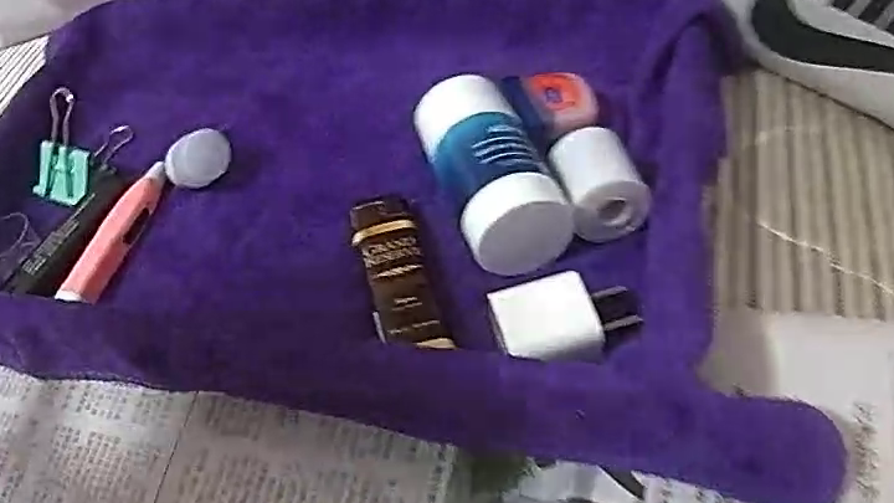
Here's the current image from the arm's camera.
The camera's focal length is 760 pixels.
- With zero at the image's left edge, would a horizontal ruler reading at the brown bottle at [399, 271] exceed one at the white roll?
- No
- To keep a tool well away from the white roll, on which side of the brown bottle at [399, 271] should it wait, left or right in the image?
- Left
